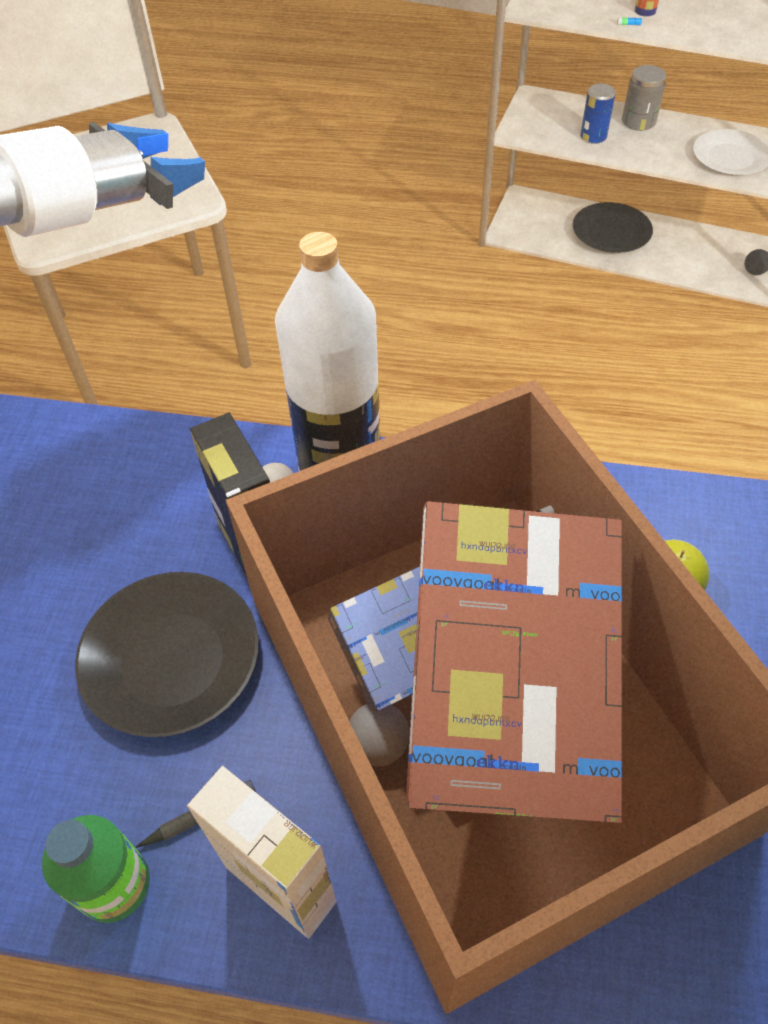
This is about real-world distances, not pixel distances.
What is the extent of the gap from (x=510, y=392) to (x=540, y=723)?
11.92 inches

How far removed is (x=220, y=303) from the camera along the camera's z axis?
2.401m

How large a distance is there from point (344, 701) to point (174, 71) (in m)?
2.853

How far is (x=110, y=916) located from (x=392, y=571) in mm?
393

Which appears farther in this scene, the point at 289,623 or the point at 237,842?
the point at 289,623

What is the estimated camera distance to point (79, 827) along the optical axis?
0.653m

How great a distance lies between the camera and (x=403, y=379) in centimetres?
223.0

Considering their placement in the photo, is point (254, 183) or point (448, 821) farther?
point (254, 183)

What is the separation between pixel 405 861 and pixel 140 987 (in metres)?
1.111

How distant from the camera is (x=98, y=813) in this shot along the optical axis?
783 millimetres

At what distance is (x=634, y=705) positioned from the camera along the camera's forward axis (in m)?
0.826

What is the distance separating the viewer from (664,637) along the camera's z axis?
0.766 m

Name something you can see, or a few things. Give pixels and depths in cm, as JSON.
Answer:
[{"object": "ball", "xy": [381, 733], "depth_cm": 76.1}, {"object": "plate", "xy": [166, 654], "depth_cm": 86.4}]

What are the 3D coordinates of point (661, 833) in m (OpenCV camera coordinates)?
(0.231, 0.268, 0.760)

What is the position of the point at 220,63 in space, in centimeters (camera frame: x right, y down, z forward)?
(-55.3, -151.6, 308.6)

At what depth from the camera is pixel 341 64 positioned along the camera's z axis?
3066 mm

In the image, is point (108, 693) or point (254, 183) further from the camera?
point (254, 183)

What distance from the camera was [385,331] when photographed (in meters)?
2.327
